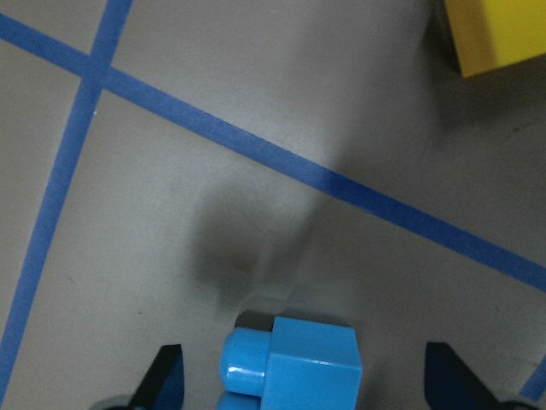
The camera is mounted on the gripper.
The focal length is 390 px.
fingertip distance (the blue block near column 304, row 365): 19 mm
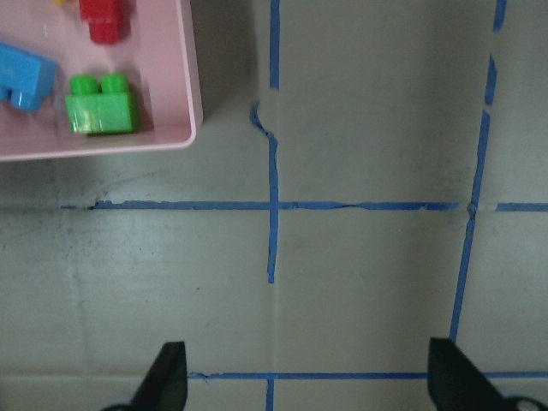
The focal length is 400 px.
fingertip distance (the green block near column 109, row 111): 342 mm
